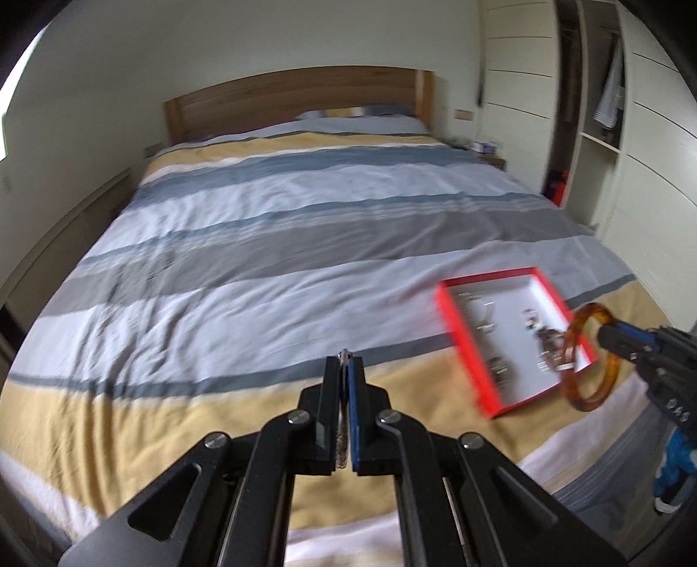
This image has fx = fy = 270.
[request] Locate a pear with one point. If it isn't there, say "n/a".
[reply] n/a
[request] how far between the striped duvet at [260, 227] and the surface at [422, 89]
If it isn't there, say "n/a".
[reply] Estimated: 1.68 m.
